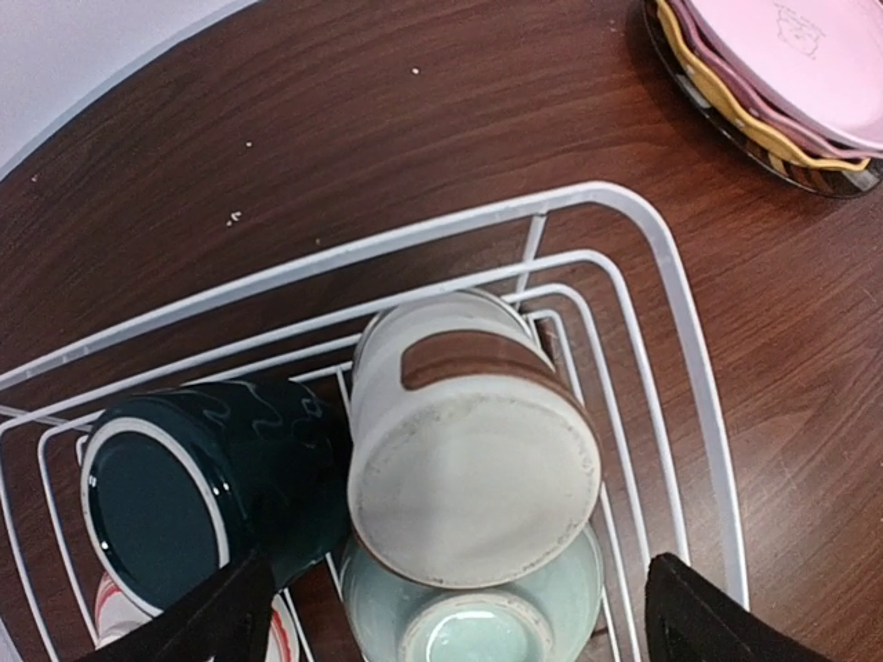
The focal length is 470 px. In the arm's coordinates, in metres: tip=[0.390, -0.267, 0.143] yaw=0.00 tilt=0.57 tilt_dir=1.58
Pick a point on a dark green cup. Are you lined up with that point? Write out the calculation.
Dark green cup: pixel (203, 475)
Spot straight below the gripper: (458, 558)
Error right in the picture ≈ -0.070 m
Error up in the picture ≈ 0.019 m
Picture right, in the arm's axes = (cos(yaw), sin(yaw)) = (cos(0.00), sin(0.00)) = (1.000, 0.000)
Picture up, in the arm's axes = (-sin(yaw), cos(yaw)) = (0.000, 1.000)
Move = error right × picture right + error up × picture up = -0.070 × (1.000, 0.000) + 0.019 × (0.000, 1.000) = (-0.070, 0.019) m
Target = tip + move = (0.390, -0.267) + (-0.070, 0.019) = (0.320, -0.248) m
Length of the move = √((-0.070)² + 0.019²) = 0.073 m
Lined up (within 0.02 m)? 0.073 ≥ 0.02, so no
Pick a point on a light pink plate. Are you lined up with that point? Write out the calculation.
Light pink plate: pixel (810, 54)
Spot straight below the gripper: (458, 558)
Error right in the picture ≈ 0.228 m
Error up in the picture ≈ 0.255 m
Picture right, in the arm's axes = (cos(yaw), sin(yaw)) = (cos(0.00), sin(0.00)) = (1.000, 0.000)
Picture up, in the arm's axes = (-sin(yaw), cos(yaw)) = (0.000, 1.000)
Move = error right × picture right + error up × picture up = 0.228 × (1.000, 0.000) + 0.255 × (0.000, 1.000) = (0.228, 0.255) m
Target = tip + move = (0.390, -0.267) + (0.228, 0.255) = (0.618, -0.012) m
Length of the move = √(0.228² + 0.255²) = 0.342 m
Lined up (within 0.02 m)? 0.342 ≥ 0.02, so no
